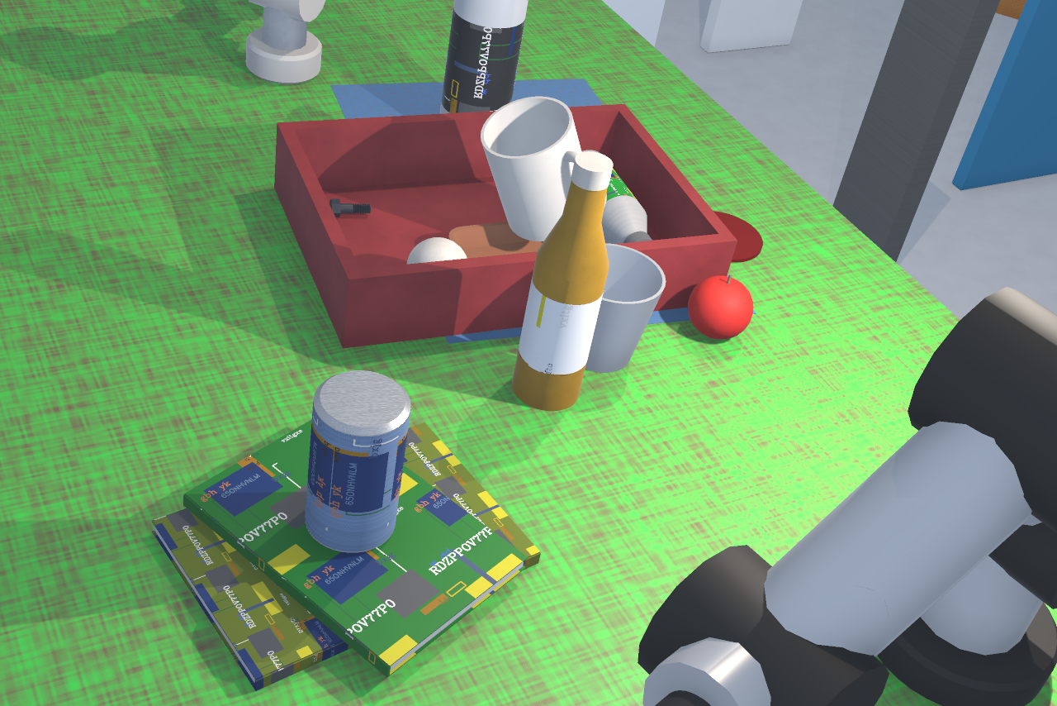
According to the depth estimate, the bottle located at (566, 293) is 107.5 cm from the camera.
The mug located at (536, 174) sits 122.4 cm from the camera.
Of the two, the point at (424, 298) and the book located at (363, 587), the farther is the point at (424, 298).
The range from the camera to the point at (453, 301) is 118.7 cm.
